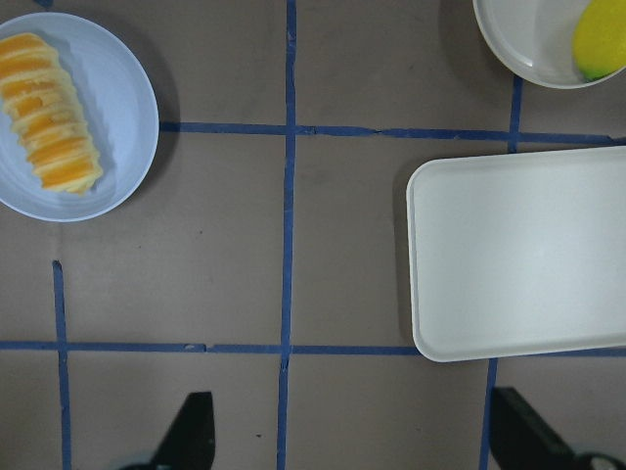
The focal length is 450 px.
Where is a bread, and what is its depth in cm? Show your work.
Pixel: (37, 92)
Edges: (16, 35), (73, 192)
Apparent span = √((73 - 16)² + (192 - 35)²) = 167 px
Physical span ≈ 15.4 cm
Distance = focal length × physical span / apparent span = 450 × 15.4 / 167 = 41.5 cm
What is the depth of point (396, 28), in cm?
46.2
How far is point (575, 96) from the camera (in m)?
0.48
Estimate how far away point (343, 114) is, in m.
0.47
